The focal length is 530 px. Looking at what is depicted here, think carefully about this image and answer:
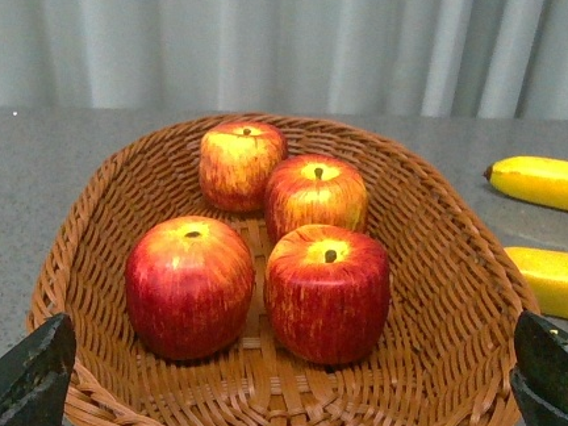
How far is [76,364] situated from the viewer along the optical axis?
0.193 m

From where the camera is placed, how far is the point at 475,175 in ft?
1.759

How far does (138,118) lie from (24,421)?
586 mm

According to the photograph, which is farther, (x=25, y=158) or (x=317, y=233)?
(x=25, y=158)

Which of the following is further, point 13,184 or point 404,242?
point 13,184

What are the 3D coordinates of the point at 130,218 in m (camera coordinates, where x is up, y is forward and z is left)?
(-0.004, 0.355, 0.106)

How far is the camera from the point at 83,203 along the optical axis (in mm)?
314

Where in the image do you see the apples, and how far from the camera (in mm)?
(325,289), 249 mm

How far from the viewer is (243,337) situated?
292 millimetres

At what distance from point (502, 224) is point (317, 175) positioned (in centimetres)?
20.2

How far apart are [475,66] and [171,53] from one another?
0.389m

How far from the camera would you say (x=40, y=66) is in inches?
26.14

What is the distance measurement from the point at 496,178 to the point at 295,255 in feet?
0.968

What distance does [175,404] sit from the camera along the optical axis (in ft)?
0.816

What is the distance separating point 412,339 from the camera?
30.1 centimetres

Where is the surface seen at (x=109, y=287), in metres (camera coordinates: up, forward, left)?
(-0.042, 0.290, 0.099)

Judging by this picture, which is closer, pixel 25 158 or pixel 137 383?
pixel 137 383

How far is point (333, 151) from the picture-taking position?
438 mm
